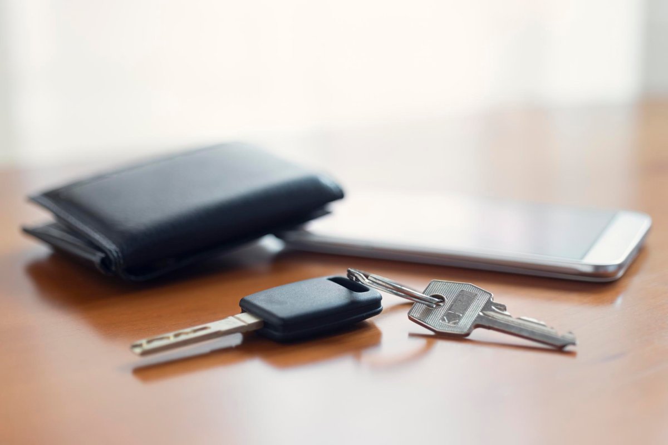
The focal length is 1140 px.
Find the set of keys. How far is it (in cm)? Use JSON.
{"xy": [354, 308], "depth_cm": 33.8}
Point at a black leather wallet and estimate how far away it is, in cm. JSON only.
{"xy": [181, 207], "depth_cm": 40.2}
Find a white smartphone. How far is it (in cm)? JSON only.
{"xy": [480, 235], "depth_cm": 42.7}
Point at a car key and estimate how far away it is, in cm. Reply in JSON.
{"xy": [283, 314], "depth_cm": 33.0}
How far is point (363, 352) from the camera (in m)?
0.327
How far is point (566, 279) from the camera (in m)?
0.384
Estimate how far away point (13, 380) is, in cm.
31.8
